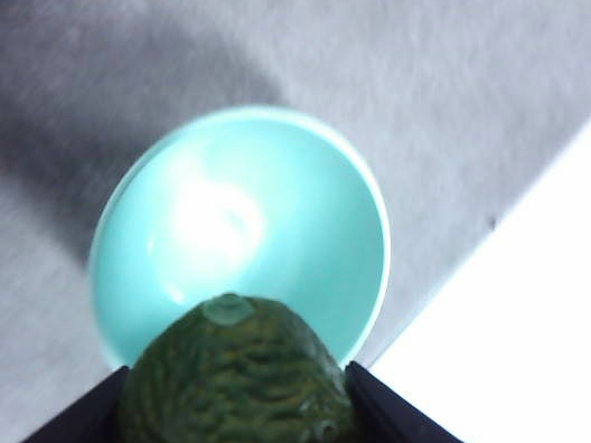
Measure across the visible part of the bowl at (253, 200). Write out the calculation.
True span ≈ 11.5 cm
Edge pixels: (94, 238), (388, 235)
Span in pixels = √((388 − 94)² + (238 − 235)²) = 294 px
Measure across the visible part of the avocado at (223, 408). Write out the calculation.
True span ≈ 4.5 cm
Edge pixels: (118, 408), (354, 408)
Span in pixels = 354 − 118 = 236 px
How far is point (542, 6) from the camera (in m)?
0.277
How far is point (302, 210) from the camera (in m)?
0.230
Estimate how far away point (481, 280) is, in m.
0.305
